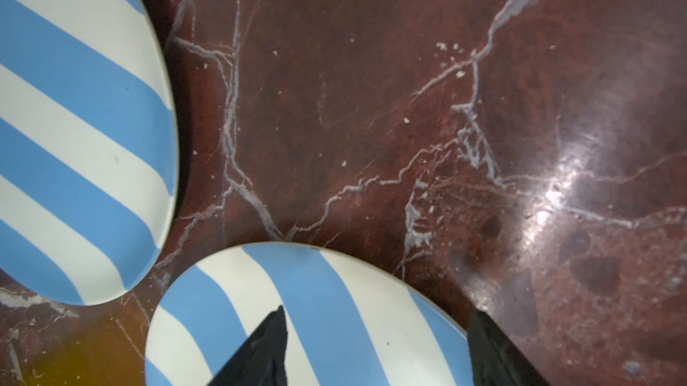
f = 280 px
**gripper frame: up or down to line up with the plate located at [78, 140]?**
up

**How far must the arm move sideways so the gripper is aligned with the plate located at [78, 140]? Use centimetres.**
15.5 cm left

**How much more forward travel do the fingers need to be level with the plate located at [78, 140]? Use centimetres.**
7.9 cm

